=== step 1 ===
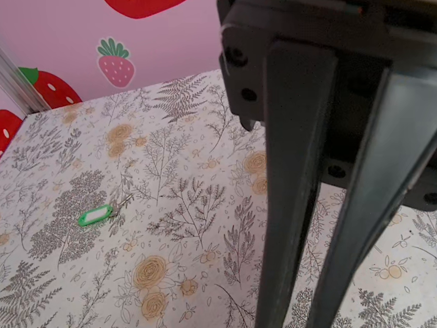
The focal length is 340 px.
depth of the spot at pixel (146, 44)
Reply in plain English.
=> About 28.2 in from the camera.
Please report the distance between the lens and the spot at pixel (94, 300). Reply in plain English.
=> About 15.7 in from the camera.
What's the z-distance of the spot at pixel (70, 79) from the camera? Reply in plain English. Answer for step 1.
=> Somewhere near 31.2 in.
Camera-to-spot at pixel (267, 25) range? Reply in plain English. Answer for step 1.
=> I'd say 4.2 in.
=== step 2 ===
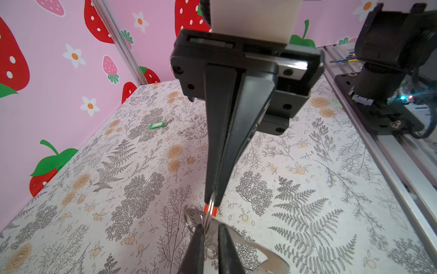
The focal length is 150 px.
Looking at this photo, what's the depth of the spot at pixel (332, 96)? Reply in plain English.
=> Depth: 14.4 in.
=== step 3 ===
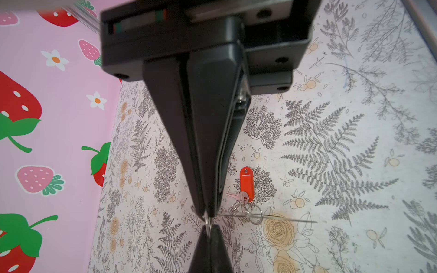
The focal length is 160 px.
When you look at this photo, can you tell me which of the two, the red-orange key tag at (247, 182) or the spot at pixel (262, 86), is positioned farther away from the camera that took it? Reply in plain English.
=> Probably the red-orange key tag at (247, 182).
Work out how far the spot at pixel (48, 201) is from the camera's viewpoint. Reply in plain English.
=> Roughly 15.7 in.
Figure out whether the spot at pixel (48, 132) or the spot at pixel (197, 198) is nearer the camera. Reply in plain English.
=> The spot at pixel (197, 198) is the nearer one.
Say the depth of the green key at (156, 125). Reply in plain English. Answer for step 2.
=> Approximately 17.9 in.
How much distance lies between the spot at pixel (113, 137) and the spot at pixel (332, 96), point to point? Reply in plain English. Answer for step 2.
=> Around 23.9 in, point to point.
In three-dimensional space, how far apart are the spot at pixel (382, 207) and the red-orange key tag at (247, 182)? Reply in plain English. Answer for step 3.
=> approx 5.8 in
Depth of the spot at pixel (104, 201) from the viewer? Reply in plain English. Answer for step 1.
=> Approximately 20.1 in.
